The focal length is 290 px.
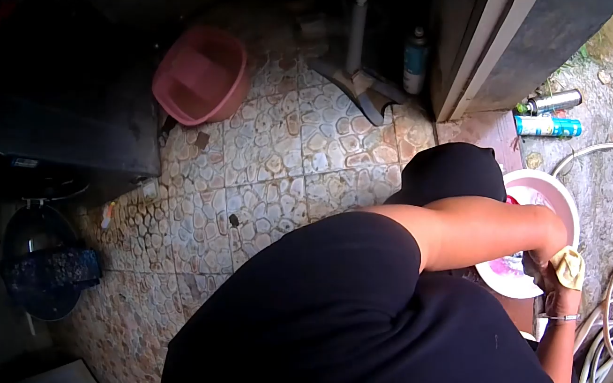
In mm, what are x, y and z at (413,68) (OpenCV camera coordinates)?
(263, -321, 661)

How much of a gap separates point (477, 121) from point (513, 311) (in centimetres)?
59.9

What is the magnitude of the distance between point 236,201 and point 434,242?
2.594ft

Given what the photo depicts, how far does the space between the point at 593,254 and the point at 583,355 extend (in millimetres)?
410

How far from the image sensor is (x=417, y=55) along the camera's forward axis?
0.59 m

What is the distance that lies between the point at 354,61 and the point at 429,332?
0.76 m

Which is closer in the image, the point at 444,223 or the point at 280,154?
the point at 444,223

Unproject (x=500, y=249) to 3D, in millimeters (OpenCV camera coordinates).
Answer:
(214, 67, 266)

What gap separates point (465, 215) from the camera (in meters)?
0.26

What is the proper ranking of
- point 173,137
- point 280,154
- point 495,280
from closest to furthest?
point 495,280
point 280,154
point 173,137

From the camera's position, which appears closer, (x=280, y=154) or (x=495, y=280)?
(x=495, y=280)

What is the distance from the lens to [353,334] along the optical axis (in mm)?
129

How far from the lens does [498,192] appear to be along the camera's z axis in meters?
0.35

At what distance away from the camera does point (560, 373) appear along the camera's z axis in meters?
0.23

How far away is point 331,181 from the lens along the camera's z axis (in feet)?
2.87

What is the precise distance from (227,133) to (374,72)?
54.0 cm

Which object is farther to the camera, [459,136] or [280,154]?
[280,154]

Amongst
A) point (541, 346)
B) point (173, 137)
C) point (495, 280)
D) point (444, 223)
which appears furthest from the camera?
point (173, 137)

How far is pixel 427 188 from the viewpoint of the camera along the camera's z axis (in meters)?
0.35

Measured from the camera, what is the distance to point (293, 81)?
0.94m

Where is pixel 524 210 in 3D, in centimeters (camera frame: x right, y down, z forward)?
(26.6, 2.4, 28.1)

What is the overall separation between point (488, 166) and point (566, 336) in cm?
31.4

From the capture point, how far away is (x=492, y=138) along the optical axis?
0.72 m
